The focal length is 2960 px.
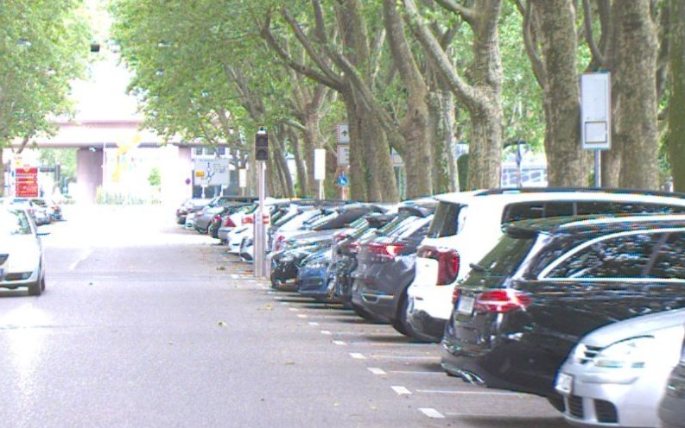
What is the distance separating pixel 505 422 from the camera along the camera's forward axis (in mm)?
20788

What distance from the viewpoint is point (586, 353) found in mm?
19747

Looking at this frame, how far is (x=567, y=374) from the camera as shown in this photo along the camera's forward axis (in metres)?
19.7

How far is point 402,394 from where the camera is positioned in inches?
922

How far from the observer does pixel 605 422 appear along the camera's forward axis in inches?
702

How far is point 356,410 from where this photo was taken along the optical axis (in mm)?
21656

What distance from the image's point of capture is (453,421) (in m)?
20.9
